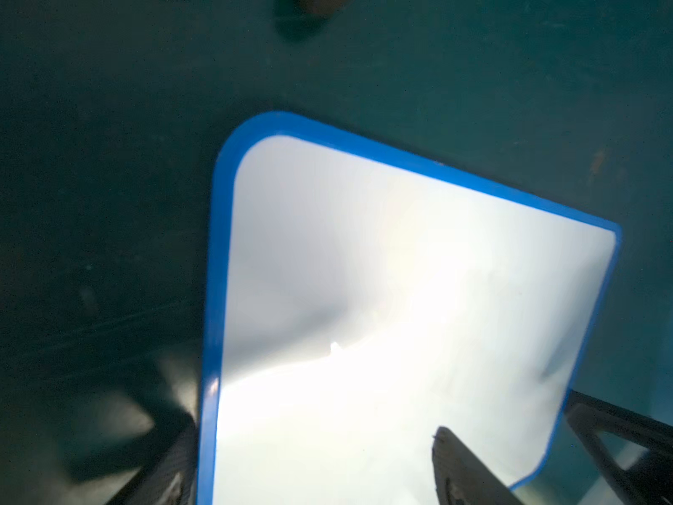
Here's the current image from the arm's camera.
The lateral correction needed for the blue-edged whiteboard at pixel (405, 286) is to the right.
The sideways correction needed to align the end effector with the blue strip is 1.2 cm left.
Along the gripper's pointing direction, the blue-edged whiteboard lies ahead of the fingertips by 4.1 cm.
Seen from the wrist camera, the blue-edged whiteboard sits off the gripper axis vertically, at 2.6 cm up.
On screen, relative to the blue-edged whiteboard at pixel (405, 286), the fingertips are lower.
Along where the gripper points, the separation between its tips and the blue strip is 2.7 cm.
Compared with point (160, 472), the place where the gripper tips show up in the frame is higher.
